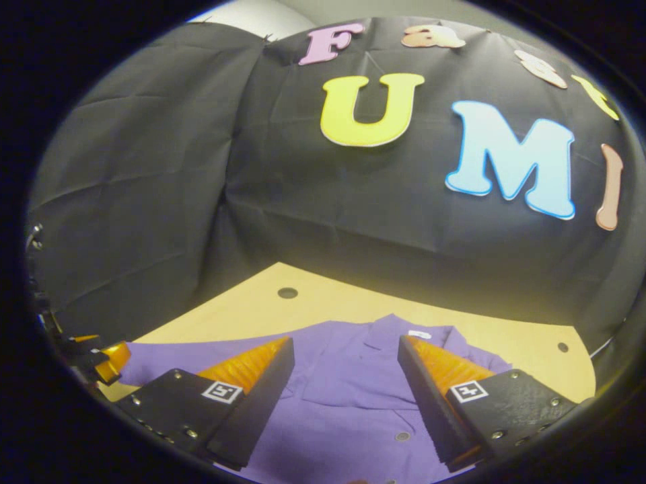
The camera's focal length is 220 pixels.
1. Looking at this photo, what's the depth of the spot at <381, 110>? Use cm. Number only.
45.9
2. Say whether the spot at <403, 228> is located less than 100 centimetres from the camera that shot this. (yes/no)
yes
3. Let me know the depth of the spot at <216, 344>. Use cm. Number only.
33.2
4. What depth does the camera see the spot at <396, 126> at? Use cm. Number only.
44.2
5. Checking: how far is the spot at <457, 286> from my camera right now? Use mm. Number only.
457
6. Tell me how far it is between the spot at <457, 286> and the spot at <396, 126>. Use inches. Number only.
19.0
